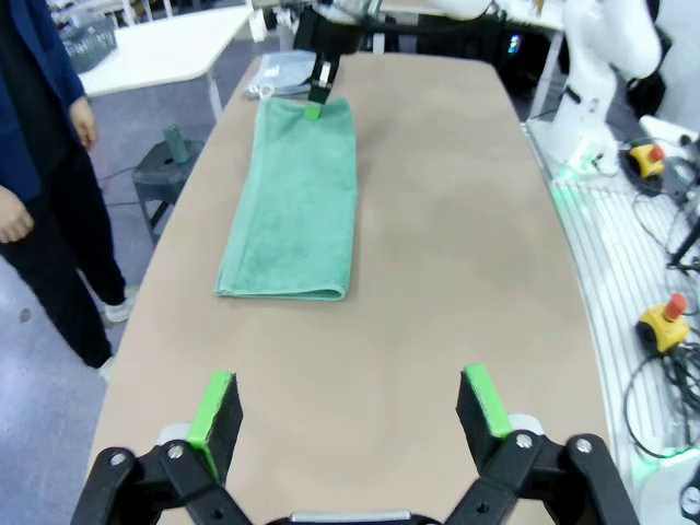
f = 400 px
**What depth does the camera see the green towel near <294, 197> at?**
580 mm

**The surface at <49, 434> is less than 3000 mm from camera, true? Yes or no?**
Yes

**Now find how far the surface at <12, 205> is from the green towel near <294, 197>.**
592 mm

**Distance, the surface at <643, 330> to the surface at <49, 434>?**
1897 mm

